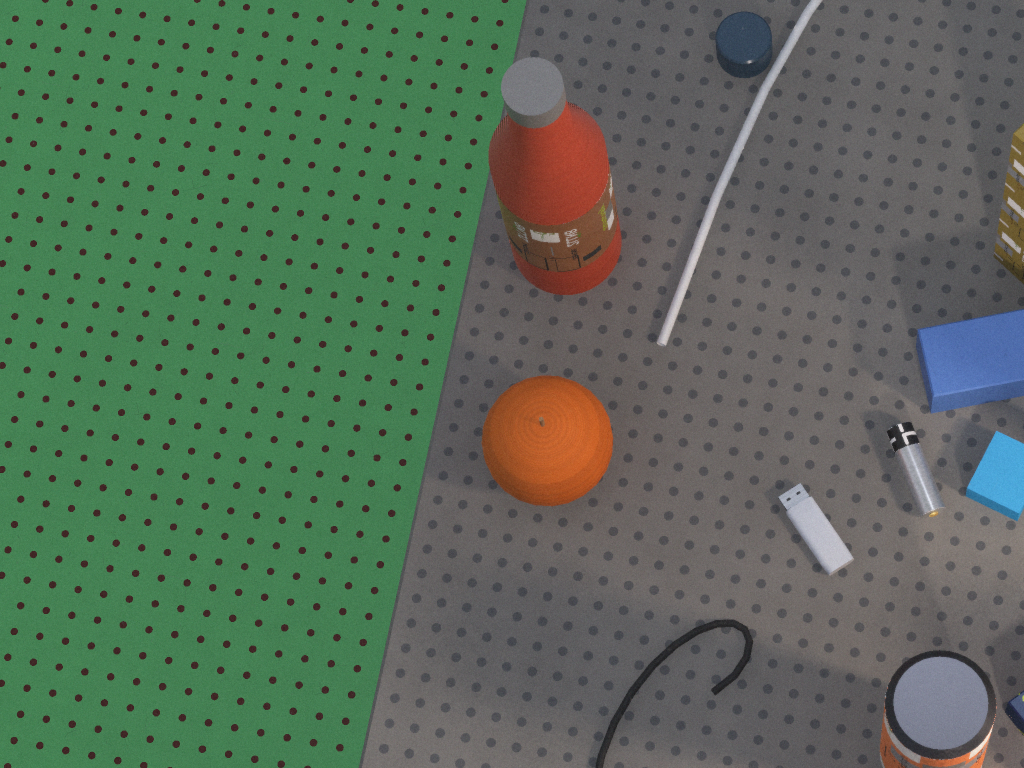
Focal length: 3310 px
Question: Is the cylinder at 744,44 more than 0.05 m in width? (yes/no)
Answer: no

Question: Report the depth value at the block at 1000,477. Measure in meters. Digits only.
Answer: 1.73

